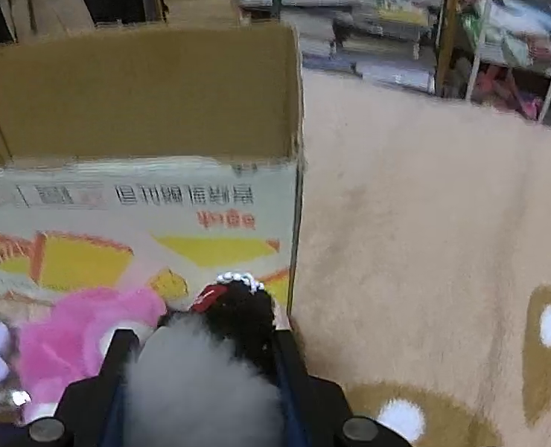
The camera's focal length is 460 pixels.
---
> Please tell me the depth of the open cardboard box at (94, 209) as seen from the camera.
18.9 cm
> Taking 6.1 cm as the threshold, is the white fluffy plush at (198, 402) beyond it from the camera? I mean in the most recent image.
yep
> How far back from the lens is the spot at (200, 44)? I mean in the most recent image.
27.8 cm
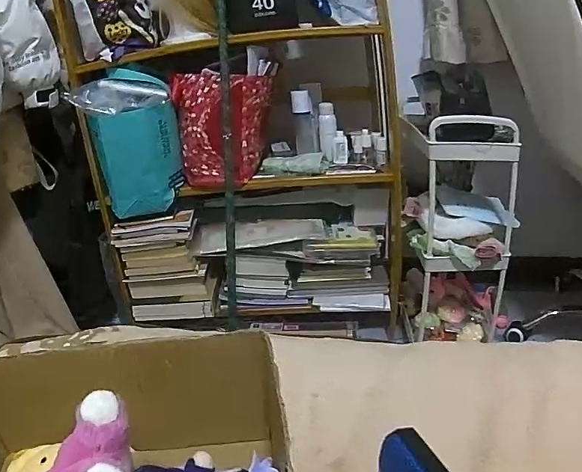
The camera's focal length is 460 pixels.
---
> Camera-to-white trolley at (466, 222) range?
92.1 cm
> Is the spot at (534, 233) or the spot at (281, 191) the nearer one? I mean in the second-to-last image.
the spot at (281, 191)
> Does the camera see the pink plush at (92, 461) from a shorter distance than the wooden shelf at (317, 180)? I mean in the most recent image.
yep
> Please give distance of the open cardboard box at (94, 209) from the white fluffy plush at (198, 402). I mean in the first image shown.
12.6 cm
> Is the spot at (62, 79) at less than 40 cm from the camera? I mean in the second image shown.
nope
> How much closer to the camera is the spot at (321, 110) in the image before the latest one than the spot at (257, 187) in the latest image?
61.4 cm
